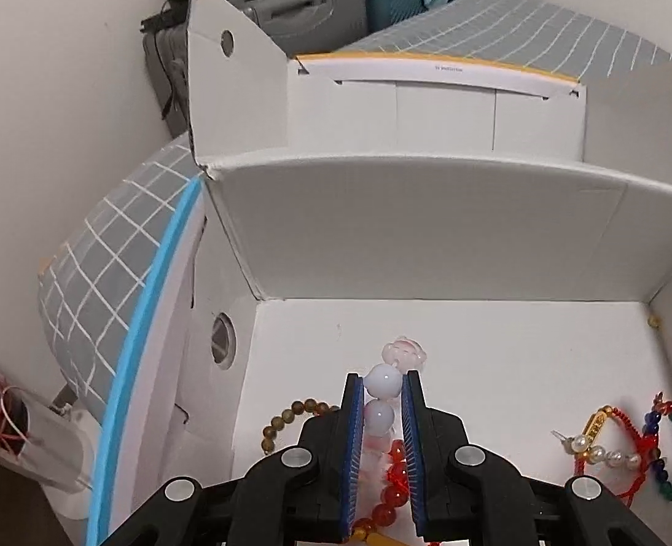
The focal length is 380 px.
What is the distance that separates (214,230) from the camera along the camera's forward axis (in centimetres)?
20.8

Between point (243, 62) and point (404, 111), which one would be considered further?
point (404, 111)

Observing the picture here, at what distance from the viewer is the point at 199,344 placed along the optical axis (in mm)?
189

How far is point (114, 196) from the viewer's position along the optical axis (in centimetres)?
39.8

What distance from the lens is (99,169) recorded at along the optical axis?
0.704m

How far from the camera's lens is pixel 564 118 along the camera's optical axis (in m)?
0.356

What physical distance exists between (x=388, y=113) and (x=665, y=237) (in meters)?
0.296

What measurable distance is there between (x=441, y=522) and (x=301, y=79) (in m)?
0.418

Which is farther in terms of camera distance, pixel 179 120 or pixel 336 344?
pixel 179 120

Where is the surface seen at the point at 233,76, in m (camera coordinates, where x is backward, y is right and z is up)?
(-0.231, -0.074, 0.136)

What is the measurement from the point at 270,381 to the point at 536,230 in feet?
0.640

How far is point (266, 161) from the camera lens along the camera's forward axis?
7.35 inches

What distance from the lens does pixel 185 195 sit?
7.04 inches

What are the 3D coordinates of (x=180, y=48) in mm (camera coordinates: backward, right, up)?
(-542, -283, 394)

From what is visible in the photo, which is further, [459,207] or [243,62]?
[243,62]

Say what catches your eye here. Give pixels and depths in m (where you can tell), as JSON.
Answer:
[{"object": "white box", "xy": [445, 225], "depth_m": 0.211}, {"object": "pink bracelet", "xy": [383, 397]}]

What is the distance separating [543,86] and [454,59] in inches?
4.26

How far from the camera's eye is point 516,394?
217mm
